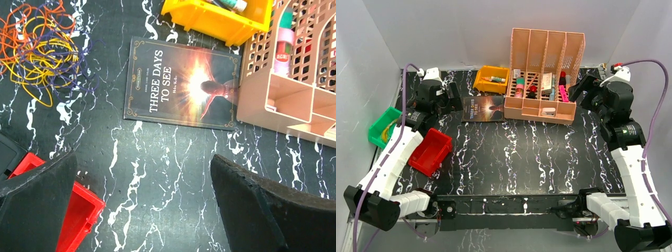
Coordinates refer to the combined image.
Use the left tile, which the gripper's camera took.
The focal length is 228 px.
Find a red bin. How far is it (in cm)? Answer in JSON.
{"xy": [77, 210], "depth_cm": 36.3}
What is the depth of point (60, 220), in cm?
12.1
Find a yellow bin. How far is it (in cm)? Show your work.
Location: (219, 18)
Edge pixels: (176, 23), (269, 23)
Span in pixels = 269 - 176 = 93 px
True span ≈ 16.1 cm
Distance from the camera = focal length · true span / span in pixels = 228 · 16.1 / 93 = 39.5 cm
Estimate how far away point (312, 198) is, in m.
0.07
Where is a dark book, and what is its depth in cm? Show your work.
Location: (181, 84)
Edge pixels: (126, 77), (238, 90)
Span in pixels = √((238 - 126)² + (90 - 77)²) = 113 px
True span ≈ 21.0 cm
Distance from the camera = focal length · true span / span in pixels = 228 · 21.0 / 113 = 42.4 cm
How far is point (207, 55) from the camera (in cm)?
41.8
